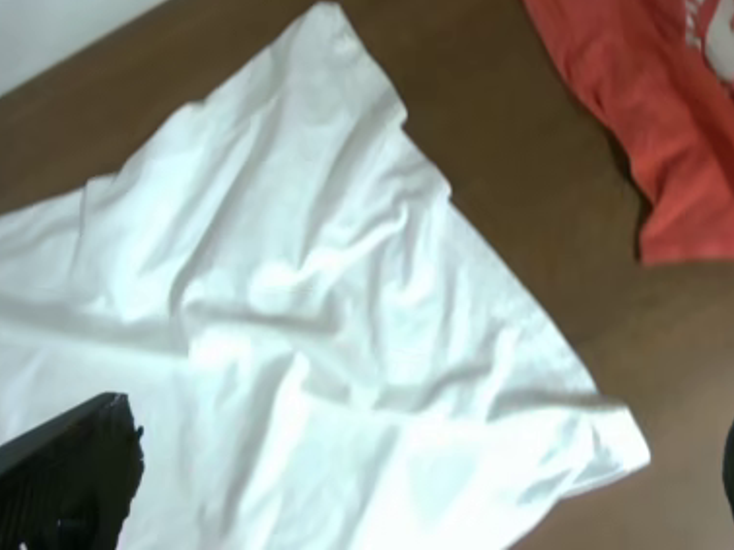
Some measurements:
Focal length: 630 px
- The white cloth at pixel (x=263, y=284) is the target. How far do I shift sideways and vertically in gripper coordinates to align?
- Left 13.2 centimetres and down 19.0 centimetres
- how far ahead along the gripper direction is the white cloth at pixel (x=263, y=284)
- About 34.0 centimetres
